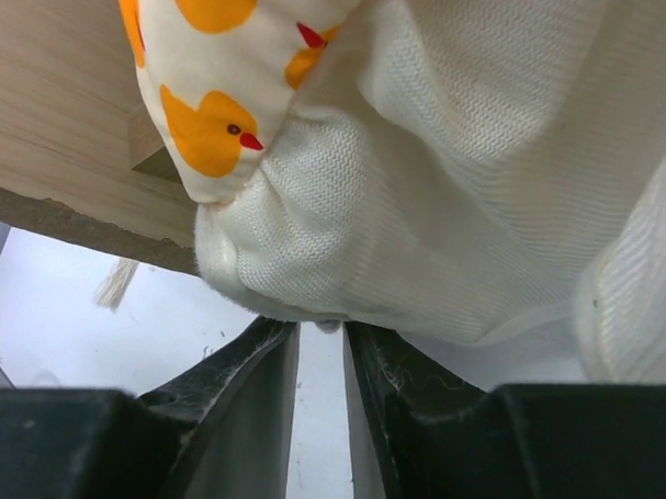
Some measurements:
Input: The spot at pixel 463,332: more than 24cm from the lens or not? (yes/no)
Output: No.
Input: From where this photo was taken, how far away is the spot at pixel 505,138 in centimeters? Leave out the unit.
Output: 7.2
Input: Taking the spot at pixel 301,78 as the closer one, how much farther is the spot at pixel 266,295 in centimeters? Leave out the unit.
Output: 2.1
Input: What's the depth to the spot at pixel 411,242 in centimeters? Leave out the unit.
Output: 9.0
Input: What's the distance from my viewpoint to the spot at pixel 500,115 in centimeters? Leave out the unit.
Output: 7.1
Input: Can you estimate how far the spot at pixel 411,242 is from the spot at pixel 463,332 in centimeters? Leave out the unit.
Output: 3.5
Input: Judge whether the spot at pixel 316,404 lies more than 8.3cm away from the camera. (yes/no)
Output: Yes.
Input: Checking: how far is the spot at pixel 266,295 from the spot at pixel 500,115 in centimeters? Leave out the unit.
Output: 5.0
